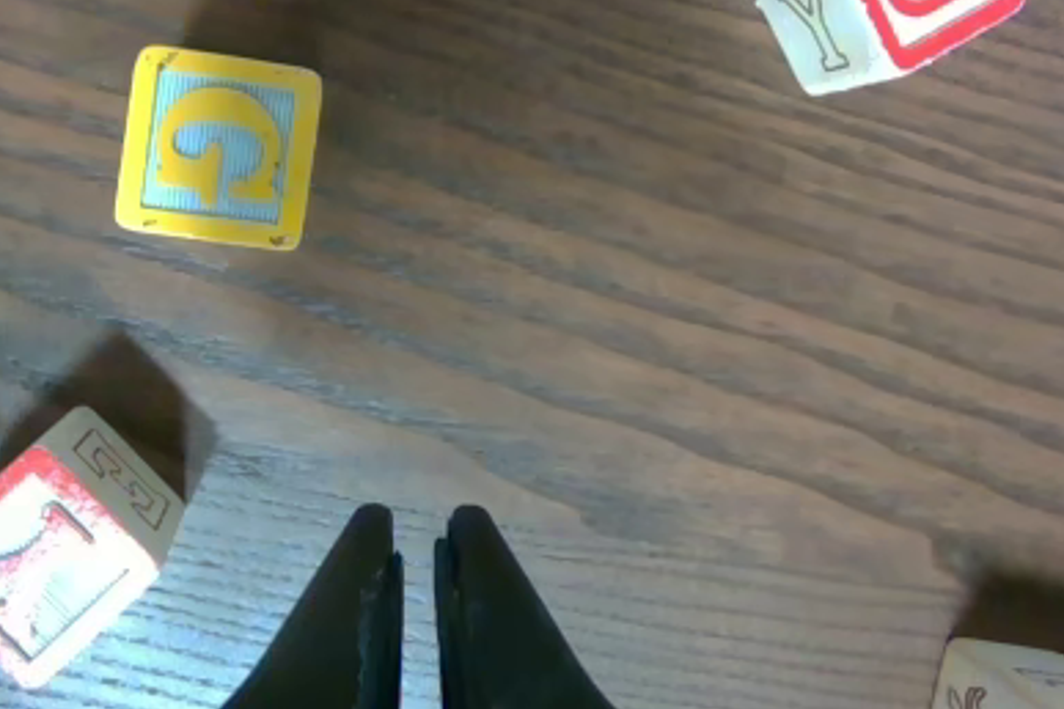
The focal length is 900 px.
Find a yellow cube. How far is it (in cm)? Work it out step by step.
Location: (224, 108)
Endpoints: (127, 135), (313, 161)
Size in the image = sqrt((313 - 127)^2 + (161 - 135)^2) = 188 px
Real size ≈ 3.0 cm
Distance from the camera = focal length * real size / size in the image = 900 * 3.0 / 188 = 14.4 cm
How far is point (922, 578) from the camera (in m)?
0.195
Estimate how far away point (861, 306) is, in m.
0.190
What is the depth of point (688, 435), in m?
0.187
